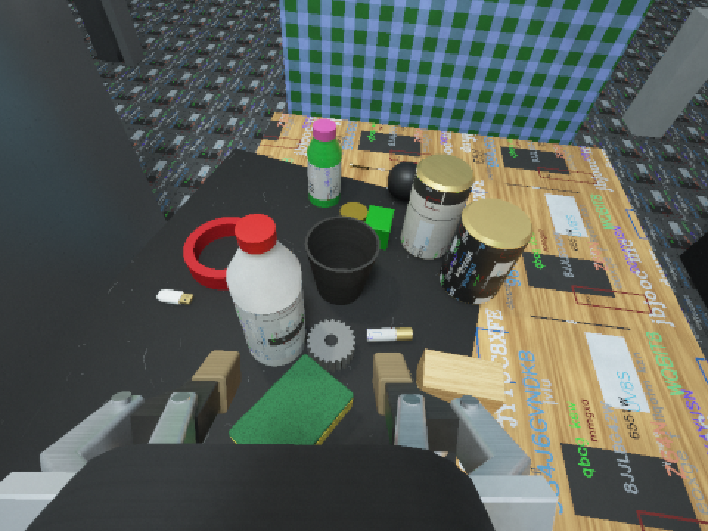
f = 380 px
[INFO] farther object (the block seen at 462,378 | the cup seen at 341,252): The cup
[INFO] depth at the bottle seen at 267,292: 12 inches
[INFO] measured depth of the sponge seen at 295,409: 14 inches
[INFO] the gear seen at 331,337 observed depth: 16 inches
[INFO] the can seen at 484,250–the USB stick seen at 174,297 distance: 14 inches
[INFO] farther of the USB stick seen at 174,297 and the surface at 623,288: The surface at 623,288
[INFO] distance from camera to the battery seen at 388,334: 17 inches
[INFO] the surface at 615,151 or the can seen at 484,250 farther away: The surface at 615,151
